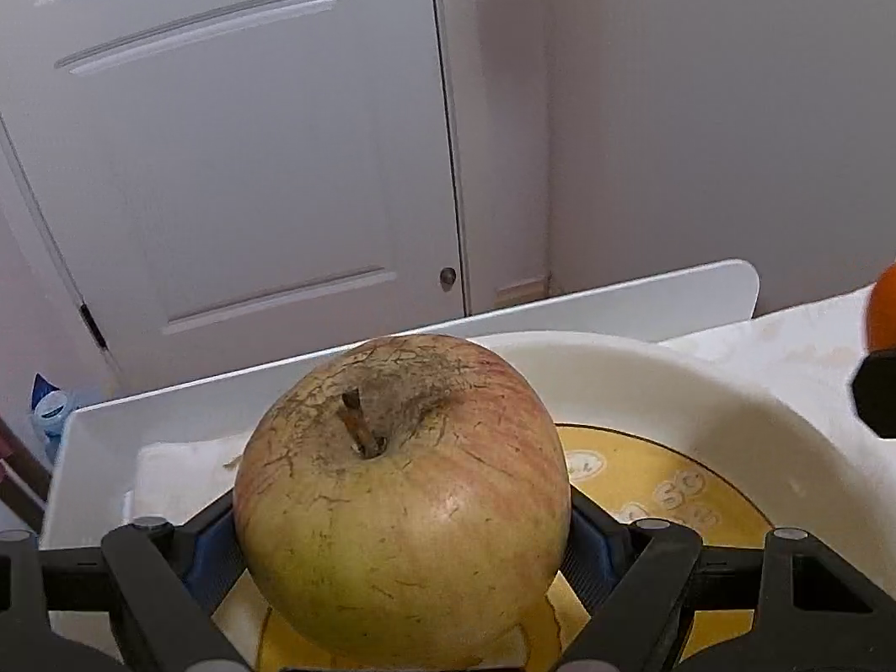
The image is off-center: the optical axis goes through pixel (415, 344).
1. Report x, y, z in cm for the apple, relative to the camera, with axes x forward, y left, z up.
(10.2, 0.0, -2.2)
